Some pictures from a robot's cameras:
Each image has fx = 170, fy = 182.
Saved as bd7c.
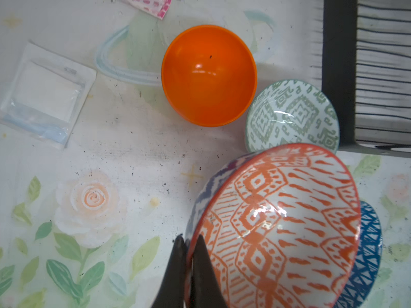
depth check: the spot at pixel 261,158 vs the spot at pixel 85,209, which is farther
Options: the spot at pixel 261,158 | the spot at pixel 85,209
the spot at pixel 85,209
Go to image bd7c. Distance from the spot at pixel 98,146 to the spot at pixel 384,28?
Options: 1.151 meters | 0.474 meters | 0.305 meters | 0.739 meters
0.474 meters
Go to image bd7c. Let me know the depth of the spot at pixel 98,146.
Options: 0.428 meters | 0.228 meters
0.228 meters
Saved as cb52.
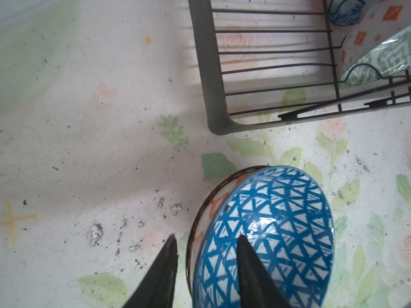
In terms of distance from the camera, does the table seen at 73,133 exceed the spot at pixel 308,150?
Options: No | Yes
No
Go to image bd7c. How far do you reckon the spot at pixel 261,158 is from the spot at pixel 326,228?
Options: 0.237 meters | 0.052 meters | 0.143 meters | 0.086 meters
0.086 meters
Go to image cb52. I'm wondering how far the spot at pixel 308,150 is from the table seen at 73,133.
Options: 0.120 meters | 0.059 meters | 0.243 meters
0.243 meters
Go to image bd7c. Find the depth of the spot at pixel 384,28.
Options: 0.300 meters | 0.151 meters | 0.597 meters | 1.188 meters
0.300 meters
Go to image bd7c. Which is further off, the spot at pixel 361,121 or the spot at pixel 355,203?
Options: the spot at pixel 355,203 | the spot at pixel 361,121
the spot at pixel 361,121
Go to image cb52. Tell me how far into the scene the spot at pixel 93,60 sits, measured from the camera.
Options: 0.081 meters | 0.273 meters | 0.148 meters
0.148 meters
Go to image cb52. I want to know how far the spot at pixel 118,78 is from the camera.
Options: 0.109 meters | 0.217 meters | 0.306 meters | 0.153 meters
0.153 meters
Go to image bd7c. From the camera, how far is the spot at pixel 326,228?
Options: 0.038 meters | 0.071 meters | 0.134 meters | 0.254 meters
0.134 meters
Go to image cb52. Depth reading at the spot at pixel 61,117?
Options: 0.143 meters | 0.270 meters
0.143 meters
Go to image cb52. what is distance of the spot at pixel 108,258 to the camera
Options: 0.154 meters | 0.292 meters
0.154 meters
